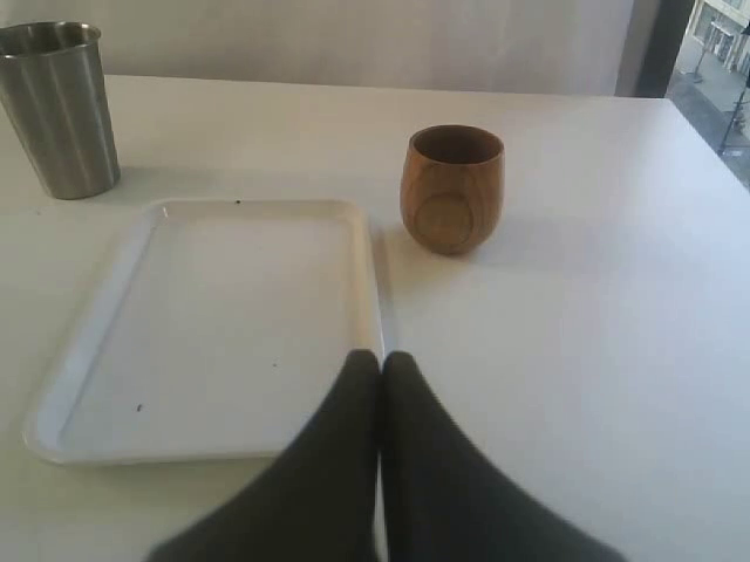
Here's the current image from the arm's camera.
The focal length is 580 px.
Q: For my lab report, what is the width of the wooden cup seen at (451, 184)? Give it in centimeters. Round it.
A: 8 centimeters
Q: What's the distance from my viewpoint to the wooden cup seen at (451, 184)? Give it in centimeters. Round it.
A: 41 centimeters or so.
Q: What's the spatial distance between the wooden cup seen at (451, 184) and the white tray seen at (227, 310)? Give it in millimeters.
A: That's roughly 179 millimeters.
